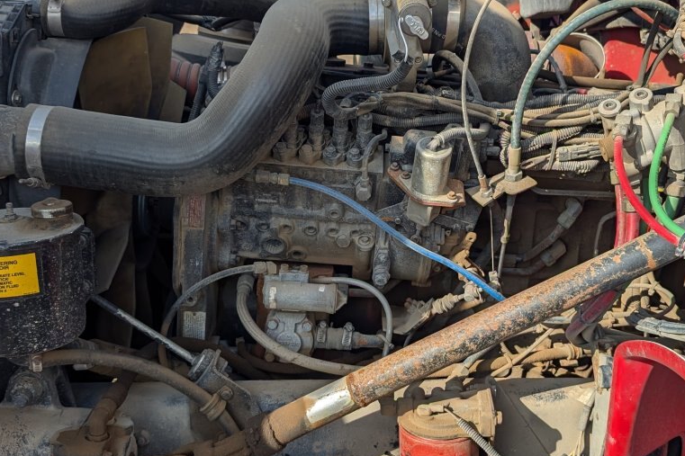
Prompt: Can I get the width of the metal hose clamp seen at [35, 143] in meters?
Response: 0.02 m.

Prompt: What's the physical length of the metal hose clamp seen at [35, 143] in meters?
Response: 0.10 m.

